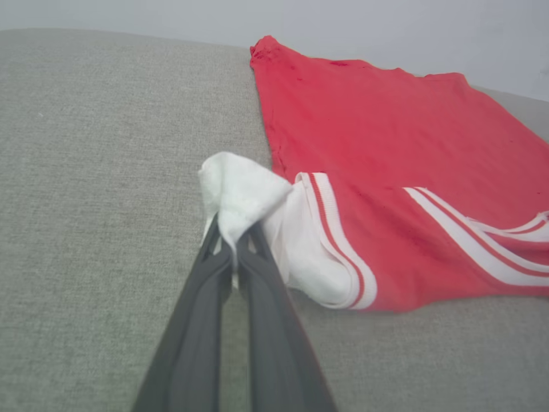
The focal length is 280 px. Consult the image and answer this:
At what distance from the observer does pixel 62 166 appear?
0.566 ft

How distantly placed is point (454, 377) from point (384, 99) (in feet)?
0.859

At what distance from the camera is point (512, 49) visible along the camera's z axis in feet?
2.086

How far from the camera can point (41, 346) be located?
0.388ft

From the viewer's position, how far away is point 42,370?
0.114m

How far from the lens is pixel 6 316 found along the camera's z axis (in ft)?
0.394

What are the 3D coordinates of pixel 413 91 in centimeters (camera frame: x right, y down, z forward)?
(16.3, -13.5, 34.0)

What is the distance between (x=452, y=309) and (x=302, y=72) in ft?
0.892

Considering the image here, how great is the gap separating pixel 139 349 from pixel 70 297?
1.76 inches

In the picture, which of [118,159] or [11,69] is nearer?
[118,159]

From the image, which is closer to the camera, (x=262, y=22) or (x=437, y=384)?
(x=437, y=384)

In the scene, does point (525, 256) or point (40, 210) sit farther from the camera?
point (525, 256)

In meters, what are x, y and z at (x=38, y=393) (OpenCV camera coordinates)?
(-0.103, 0.083, 0.110)

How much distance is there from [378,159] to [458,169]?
7.7 centimetres

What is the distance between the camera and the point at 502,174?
270 millimetres

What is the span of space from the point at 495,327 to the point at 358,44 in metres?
0.580

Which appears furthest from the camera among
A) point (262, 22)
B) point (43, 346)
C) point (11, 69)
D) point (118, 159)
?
point (262, 22)

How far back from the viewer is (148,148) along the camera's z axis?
0.199m

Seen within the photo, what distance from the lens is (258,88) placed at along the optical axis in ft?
0.931

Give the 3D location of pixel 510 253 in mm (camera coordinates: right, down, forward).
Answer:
(152, 30, 192)

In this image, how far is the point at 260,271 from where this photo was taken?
0.073 meters

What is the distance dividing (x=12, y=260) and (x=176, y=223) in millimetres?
89

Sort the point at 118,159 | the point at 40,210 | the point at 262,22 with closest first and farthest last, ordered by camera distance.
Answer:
1. the point at 40,210
2. the point at 118,159
3. the point at 262,22
